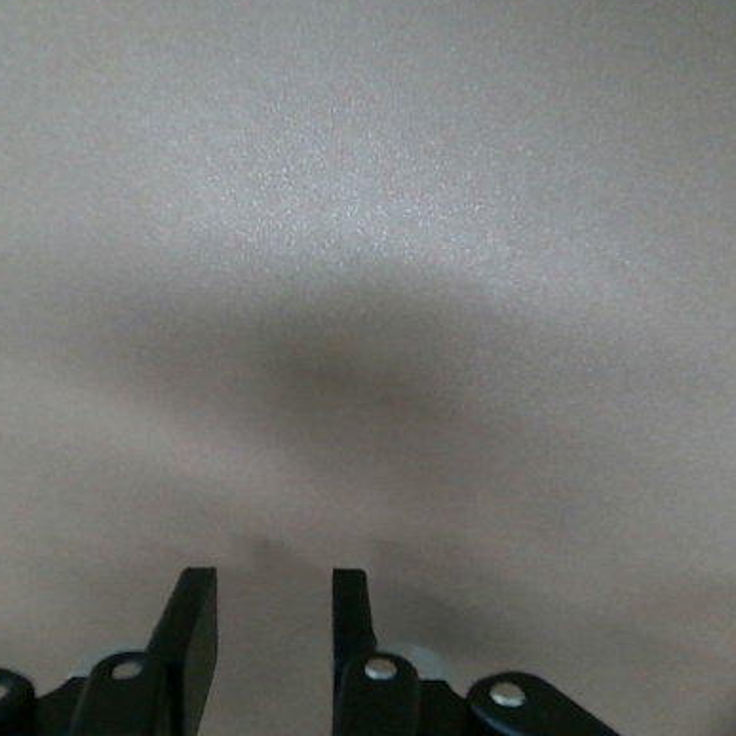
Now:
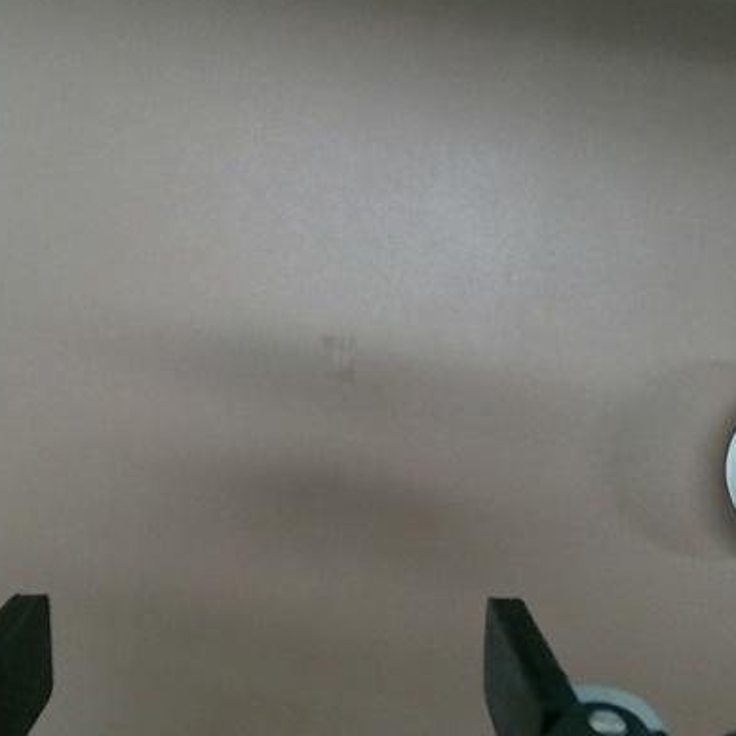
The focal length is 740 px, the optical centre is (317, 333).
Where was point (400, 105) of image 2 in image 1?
out of view
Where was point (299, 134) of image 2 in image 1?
out of view
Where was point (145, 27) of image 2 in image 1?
out of view
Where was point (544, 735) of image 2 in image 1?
on the gripper
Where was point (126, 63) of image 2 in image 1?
out of view
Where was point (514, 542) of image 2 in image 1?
out of view
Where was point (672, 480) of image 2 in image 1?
out of view
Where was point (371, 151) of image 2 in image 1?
out of view
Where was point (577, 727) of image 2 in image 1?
on the gripper
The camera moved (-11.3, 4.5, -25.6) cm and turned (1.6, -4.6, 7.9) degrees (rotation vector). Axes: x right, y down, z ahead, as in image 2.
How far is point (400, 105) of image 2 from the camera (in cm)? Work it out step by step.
Same point in image 1: out of view, so can't triangulate
Depth ≈ 43.9 cm
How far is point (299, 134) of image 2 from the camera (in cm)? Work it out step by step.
Same point in image 1: out of view, so can't triangulate
Depth ≈ 44.9 cm
